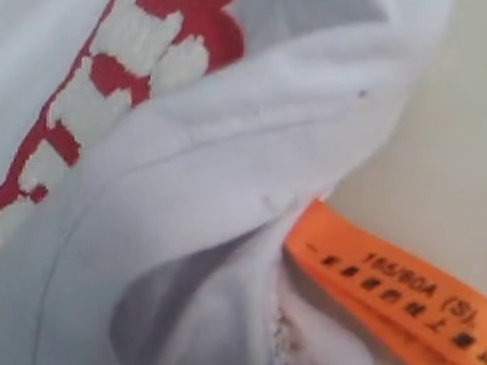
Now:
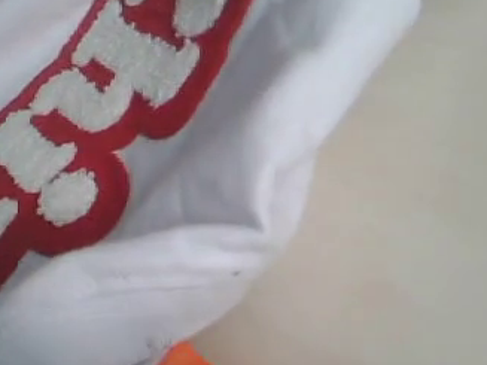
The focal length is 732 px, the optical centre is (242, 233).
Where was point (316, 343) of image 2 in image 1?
out of view
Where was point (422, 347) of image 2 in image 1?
out of view
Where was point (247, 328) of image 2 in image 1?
[399, 183]
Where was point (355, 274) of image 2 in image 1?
out of view
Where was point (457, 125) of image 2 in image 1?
out of view
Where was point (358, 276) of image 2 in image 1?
out of view
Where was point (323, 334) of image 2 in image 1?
out of view
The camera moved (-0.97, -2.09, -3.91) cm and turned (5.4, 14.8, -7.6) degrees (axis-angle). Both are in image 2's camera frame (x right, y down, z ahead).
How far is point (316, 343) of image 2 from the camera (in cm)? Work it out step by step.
Same point in image 1: out of view, so can't triangulate
Depth by eye ≈ 20.1 cm
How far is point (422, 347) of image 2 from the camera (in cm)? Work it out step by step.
Same point in image 1: out of view, so can't triangulate
Depth by eye ≈ 19.1 cm
